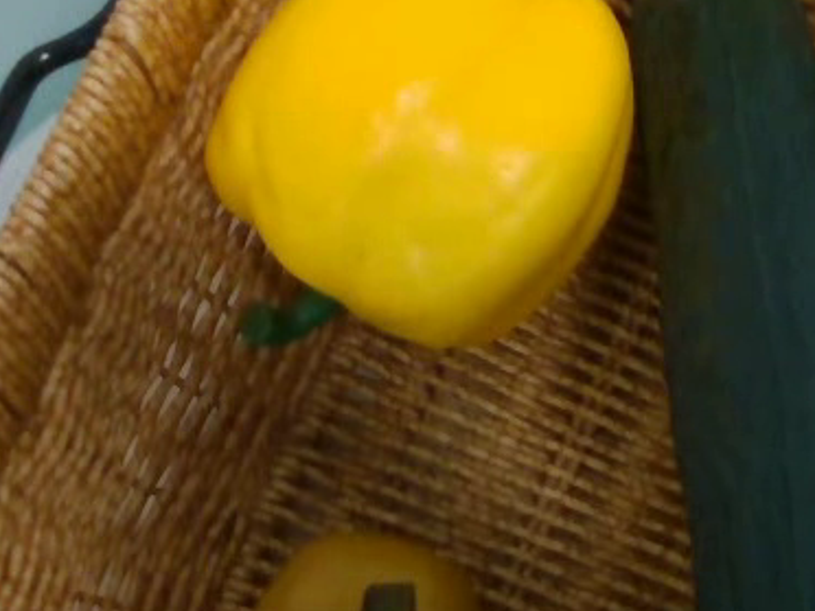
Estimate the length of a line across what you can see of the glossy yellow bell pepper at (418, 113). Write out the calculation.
True size: about 7.6 cm
Edges: (273, 17), (597, 233)
Apparent size = sqrt((597 - 273)^2 + (233 - 17)^2) = 389 px
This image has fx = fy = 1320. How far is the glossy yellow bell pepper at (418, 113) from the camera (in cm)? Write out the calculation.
Distance = focal length * true size / apparent size = 1320 * 7.6 / 389 = 25.8 cm
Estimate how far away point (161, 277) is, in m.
0.277
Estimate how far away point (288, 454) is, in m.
0.302
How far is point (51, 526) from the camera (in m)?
0.267
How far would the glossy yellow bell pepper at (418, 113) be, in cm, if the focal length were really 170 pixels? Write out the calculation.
Distance = focal length * true size / apparent size = 170 * 7.6 / 389 = 3.3 cm
